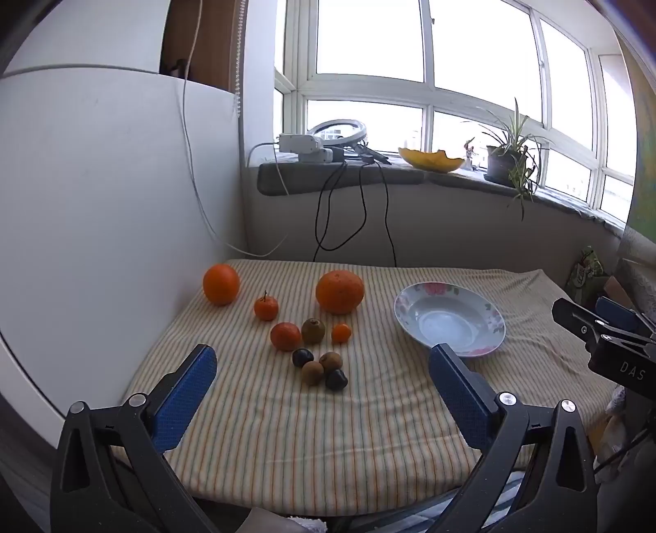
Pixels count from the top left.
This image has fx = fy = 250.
The true width of the tiny orange fruit near (265,308) is 3.9 centimetres.
The estimated distance from the tiny orange fruit near (265,308) to the flowered white plate near (436,313) is 26.8 centimetres.
The true width of the bigger orange near (340,289) is 7.4 centimetres.
The distance between the lens and the flowered white plate near (436,313) is 37.3 centimetres.
Along the camera's viewing axis, the striped cloth near (267,441) is 20.1 centimetres out.
